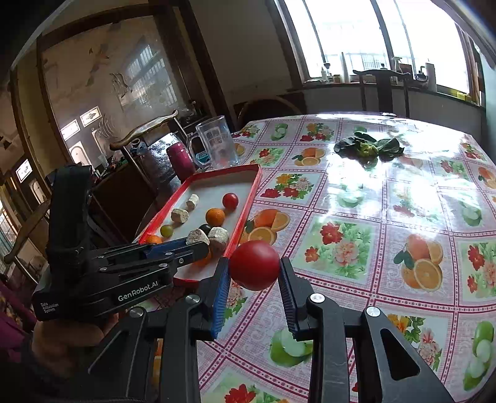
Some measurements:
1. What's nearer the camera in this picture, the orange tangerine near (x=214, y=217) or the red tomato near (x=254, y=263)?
red tomato
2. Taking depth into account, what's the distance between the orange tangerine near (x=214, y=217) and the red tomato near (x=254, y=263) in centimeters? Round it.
23
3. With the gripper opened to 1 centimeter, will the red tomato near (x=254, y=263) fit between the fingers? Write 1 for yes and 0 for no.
0
